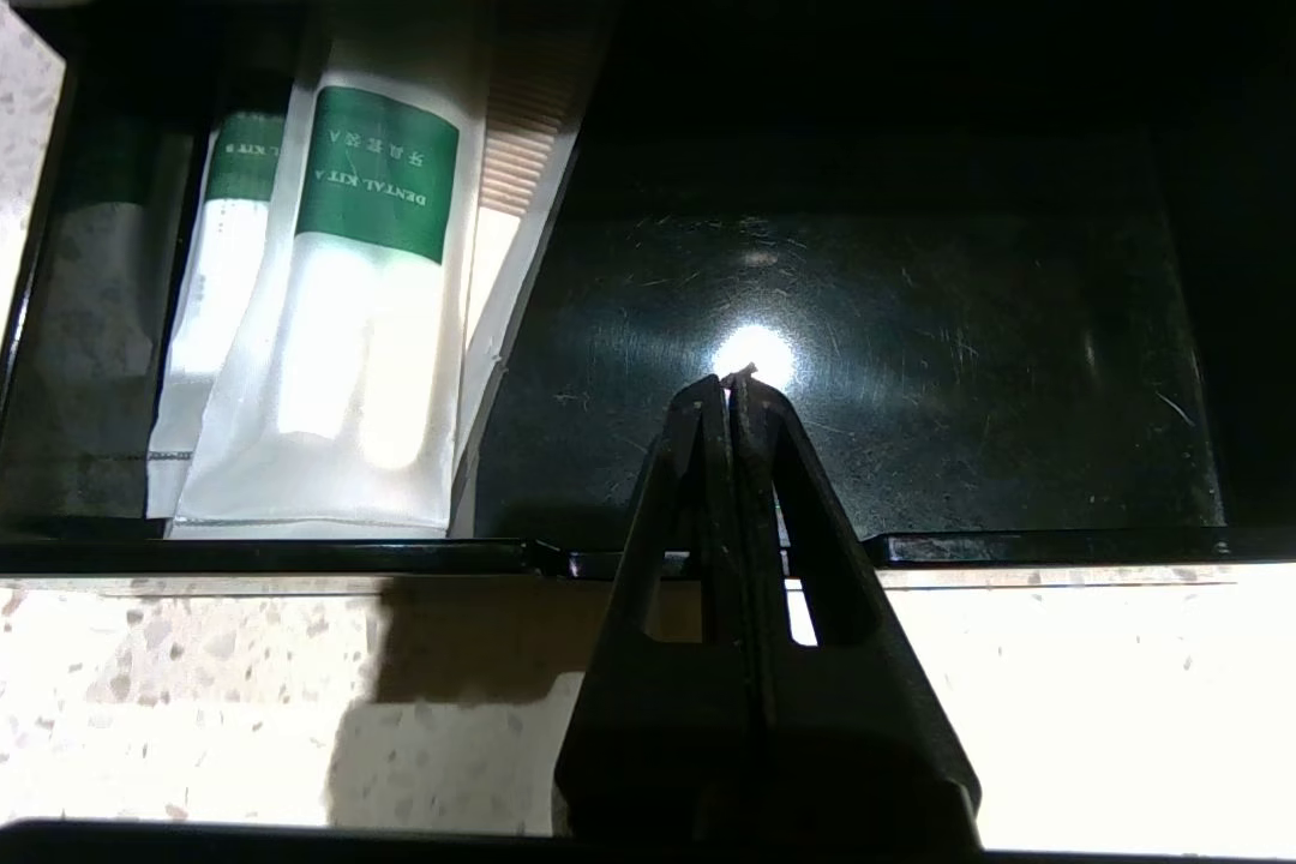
How long is the white packet seen at [244, 142] from one end to the other? Tell me briefly. My estimate is 8 centimeters.
Tell me the distance between the camera and the white packet seen at [244, 142]. Tell me briefly. It's roughly 14 centimeters from the lens.
